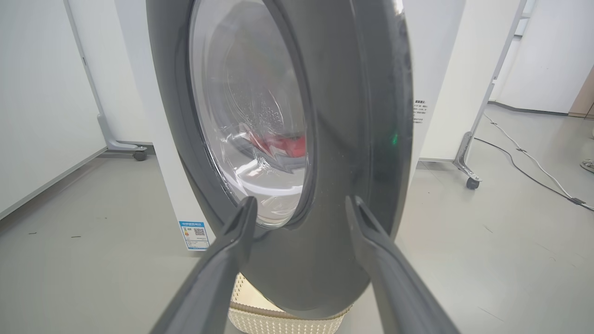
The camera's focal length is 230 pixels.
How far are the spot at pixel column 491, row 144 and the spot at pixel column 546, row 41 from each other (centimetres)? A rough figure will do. 160 cm
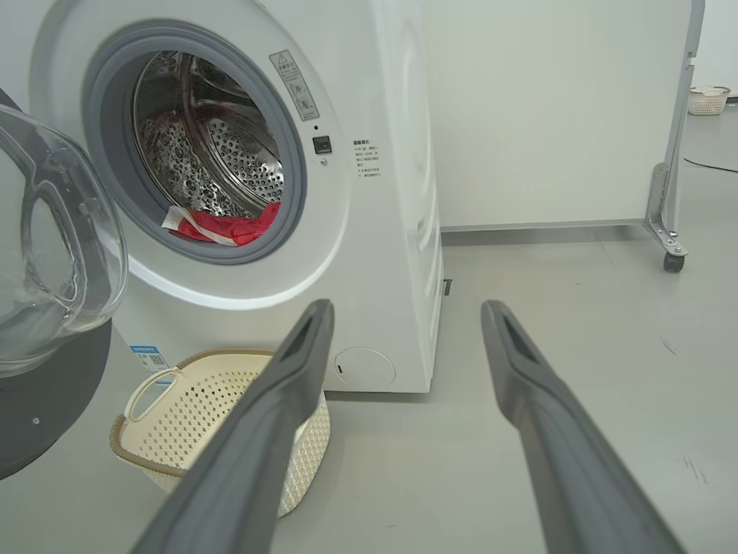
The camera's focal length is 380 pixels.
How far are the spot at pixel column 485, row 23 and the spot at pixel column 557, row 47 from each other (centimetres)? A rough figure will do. 17 cm
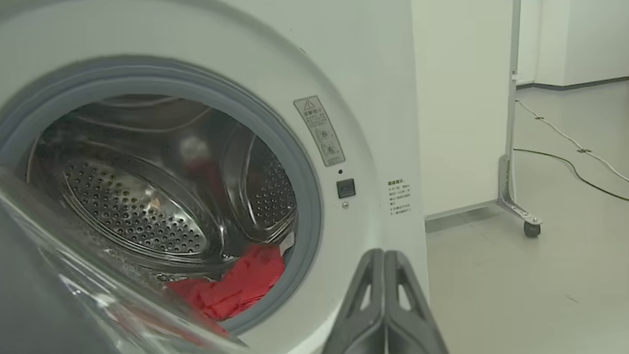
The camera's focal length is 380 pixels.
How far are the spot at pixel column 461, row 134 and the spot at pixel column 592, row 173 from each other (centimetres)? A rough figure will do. 77 cm
